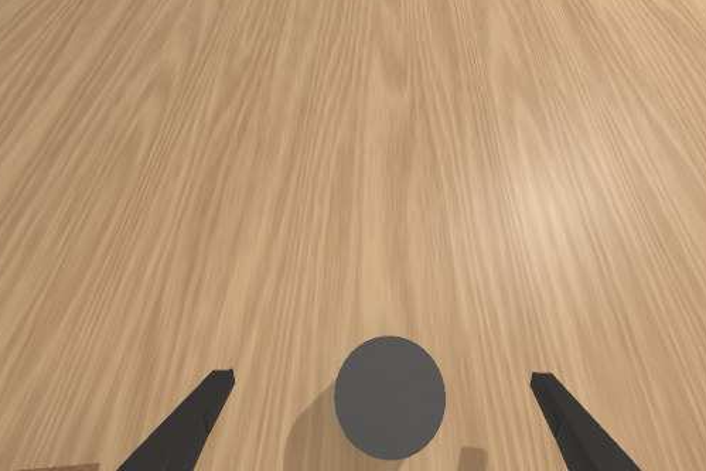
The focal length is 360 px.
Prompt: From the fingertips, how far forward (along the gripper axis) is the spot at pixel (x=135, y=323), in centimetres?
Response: 2.4 cm

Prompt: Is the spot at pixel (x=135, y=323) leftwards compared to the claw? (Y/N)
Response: Y

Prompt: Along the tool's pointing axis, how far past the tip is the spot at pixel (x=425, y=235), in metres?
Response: 0.068 m

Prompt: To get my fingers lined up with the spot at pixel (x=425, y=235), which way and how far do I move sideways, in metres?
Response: right by 0.020 m

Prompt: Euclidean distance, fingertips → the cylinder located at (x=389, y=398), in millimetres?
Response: 7 mm

